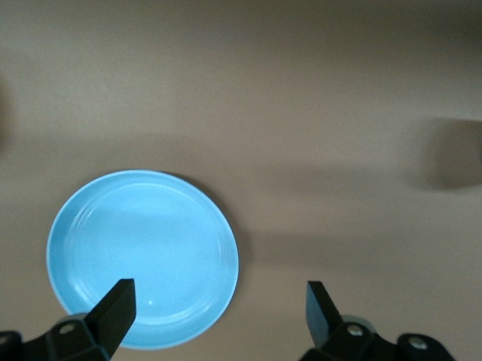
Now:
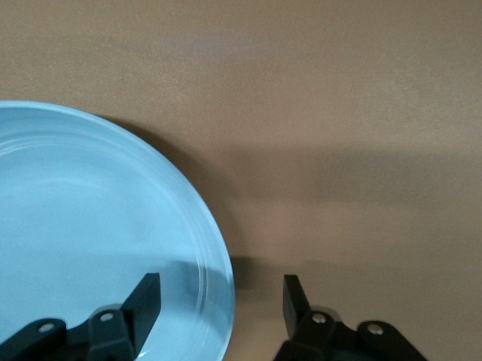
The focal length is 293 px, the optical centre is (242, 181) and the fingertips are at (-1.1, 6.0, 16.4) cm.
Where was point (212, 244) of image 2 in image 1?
[227, 227]
